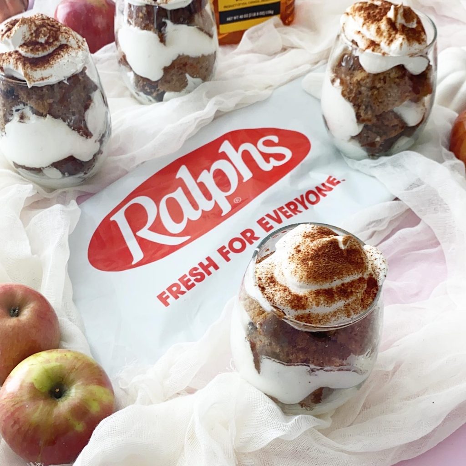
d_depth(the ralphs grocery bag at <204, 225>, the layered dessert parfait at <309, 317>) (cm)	18.6
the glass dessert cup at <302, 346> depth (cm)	55.6
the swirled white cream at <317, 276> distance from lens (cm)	54.8
